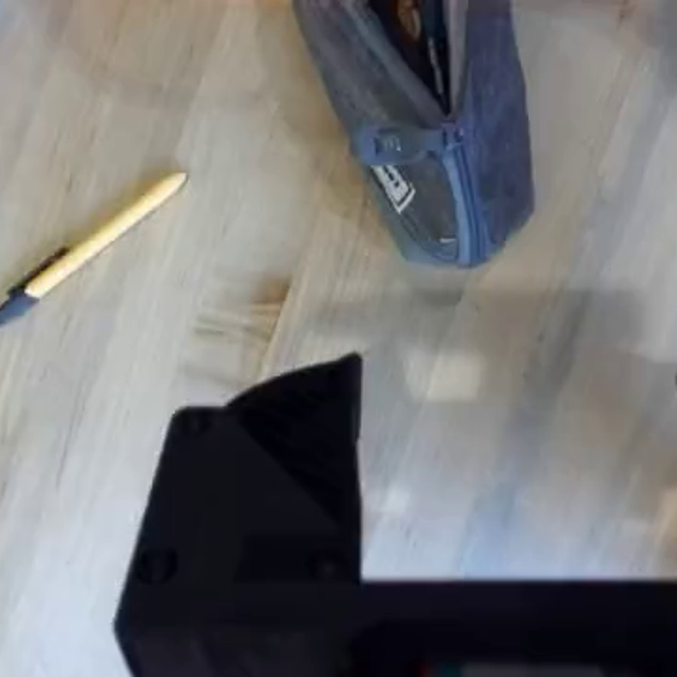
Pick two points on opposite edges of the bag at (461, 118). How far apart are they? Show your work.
Real size ≈ 8.4 cm
Edges: (351, 139), (525, 106)
Apparent size = √((525 − 351)² + (139 − 106)²) = 177 px
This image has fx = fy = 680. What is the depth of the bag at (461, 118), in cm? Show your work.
Depth = focal length × real size ÷ apparent size = 680 × 8.4 ÷ 177 = 32.3 cm
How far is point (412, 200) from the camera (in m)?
0.334
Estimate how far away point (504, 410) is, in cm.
37.2
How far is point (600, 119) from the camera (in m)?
0.370
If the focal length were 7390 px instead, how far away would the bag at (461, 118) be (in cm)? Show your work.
Depth = focal length × real size ÷ apparent size = 7390 × 8.4 ÷ 177 = 350.7 cm
